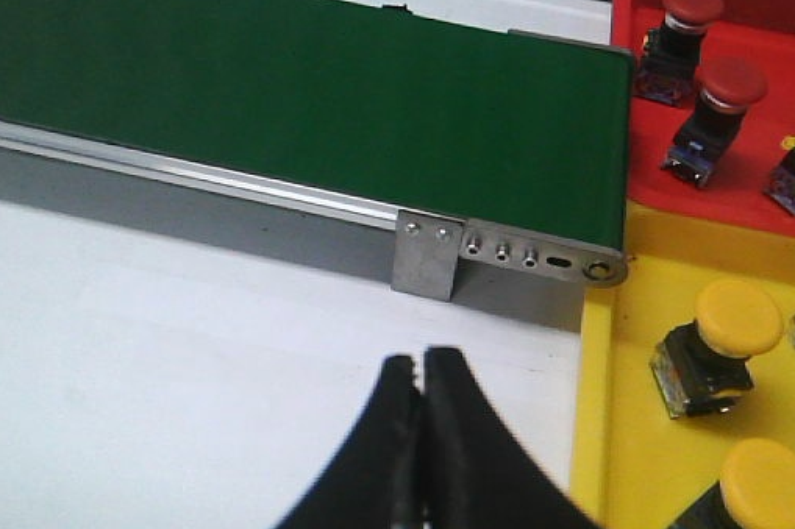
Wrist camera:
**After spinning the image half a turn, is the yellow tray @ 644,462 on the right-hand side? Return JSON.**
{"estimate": "no"}

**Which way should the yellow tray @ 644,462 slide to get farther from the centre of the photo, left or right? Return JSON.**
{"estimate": "right"}

